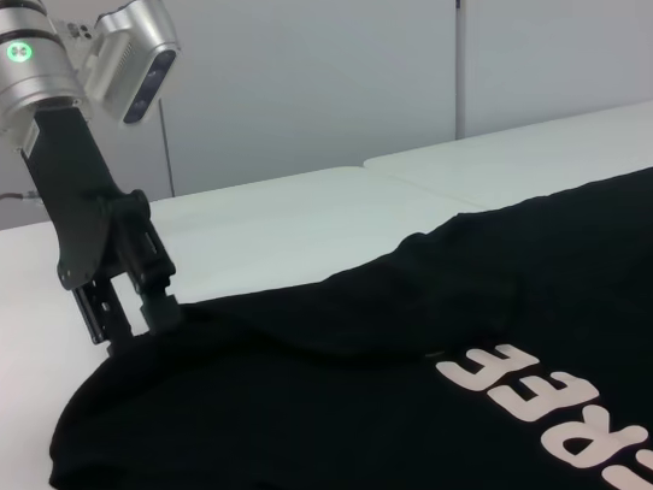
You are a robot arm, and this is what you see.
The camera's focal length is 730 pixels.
Say whether the surface at <647, 320> is located less than 110 cm from the camera that shot this.
A: Yes B: No
Answer:
A
depth check: the surface at <517, 59> vs the surface at <284, 387>, which is farther
A: the surface at <517, 59> B: the surface at <284, 387>
Answer:
A
Which one is more distant from the lens: the surface at <77, 432> or the surface at <625, 260>?
A: the surface at <625, 260> B: the surface at <77, 432>
Answer:
A
What's the camera's distance to the surface at <535, 243>?
A: 58.6 cm B: 37.7 cm C: 90.9 cm
Answer:
A
Estimate how far from the lens the surface at <565, 247> is.
A: 34.3 cm B: 57.6 cm
Answer:
B
